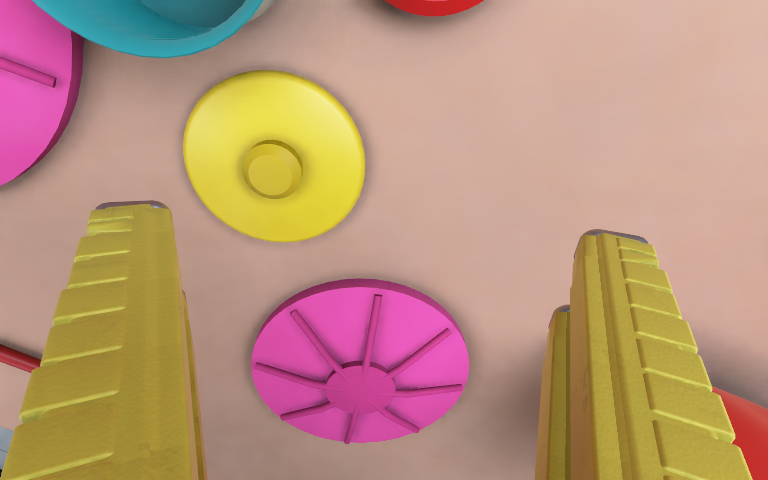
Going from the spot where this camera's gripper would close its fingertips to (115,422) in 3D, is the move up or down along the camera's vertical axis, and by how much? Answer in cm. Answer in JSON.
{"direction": "down", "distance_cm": 1.6}

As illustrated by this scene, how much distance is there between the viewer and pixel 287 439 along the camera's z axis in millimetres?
428

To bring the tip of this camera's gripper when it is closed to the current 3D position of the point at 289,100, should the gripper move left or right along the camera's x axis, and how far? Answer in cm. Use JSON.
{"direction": "left", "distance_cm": 5.3}

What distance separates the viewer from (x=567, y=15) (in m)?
0.247

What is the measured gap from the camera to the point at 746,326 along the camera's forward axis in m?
0.367

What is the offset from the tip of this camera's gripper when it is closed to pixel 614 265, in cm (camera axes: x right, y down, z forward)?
(6.4, -0.4, -2.7)

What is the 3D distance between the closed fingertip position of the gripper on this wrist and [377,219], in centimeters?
16.4

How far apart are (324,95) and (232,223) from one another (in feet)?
0.350

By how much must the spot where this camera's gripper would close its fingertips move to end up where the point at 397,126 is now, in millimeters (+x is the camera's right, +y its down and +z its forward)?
(11, -81, 129)

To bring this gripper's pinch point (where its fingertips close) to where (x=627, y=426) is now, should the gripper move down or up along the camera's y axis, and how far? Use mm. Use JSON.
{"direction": "down", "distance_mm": 20}

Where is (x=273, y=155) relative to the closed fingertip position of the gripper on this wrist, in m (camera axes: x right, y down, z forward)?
(-0.063, -0.060, 0.115)

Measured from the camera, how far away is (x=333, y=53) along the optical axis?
0.254 metres

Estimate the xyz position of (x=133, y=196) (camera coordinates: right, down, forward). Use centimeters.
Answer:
(-16.7, -2.9, 29.6)

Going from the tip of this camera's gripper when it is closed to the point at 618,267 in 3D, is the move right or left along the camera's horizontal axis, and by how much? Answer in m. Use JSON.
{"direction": "right", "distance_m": 0.065}

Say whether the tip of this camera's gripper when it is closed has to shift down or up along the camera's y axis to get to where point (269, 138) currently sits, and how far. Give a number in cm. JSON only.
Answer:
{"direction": "up", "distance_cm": 7.2}

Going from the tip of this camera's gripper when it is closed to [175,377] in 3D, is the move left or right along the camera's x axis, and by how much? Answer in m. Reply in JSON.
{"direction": "left", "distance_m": 0.033}

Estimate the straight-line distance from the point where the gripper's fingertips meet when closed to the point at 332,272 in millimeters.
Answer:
188

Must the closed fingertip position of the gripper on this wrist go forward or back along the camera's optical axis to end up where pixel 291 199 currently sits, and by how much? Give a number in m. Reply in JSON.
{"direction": "forward", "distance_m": 0.144}

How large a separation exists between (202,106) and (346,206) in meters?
0.104

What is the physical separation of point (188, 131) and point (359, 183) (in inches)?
4.23
